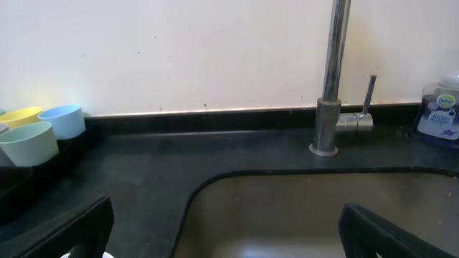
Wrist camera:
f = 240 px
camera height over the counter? roughly 23.4 centimetres
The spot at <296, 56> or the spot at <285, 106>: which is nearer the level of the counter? the spot at <285, 106>
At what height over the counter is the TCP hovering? roughly 16.0 centimetres
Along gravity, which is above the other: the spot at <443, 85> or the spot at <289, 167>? the spot at <443, 85>
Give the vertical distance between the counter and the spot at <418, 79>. roughly 8.2 centimetres
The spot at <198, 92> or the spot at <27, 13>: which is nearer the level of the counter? the spot at <198, 92>
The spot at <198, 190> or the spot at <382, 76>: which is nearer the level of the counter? the spot at <198, 190>
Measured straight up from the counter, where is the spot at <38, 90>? roughly 10.9 centimetres
